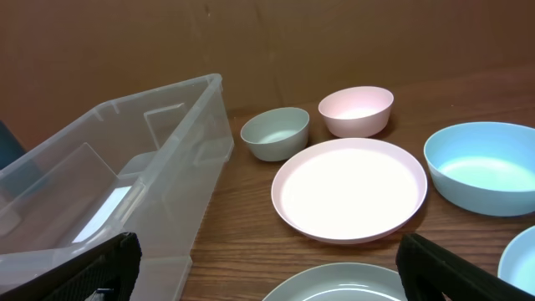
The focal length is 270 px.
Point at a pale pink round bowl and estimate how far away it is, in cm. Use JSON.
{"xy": [354, 109], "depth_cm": 50.0}
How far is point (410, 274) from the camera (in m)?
0.087
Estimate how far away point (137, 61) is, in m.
0.626
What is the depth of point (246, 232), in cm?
34.1
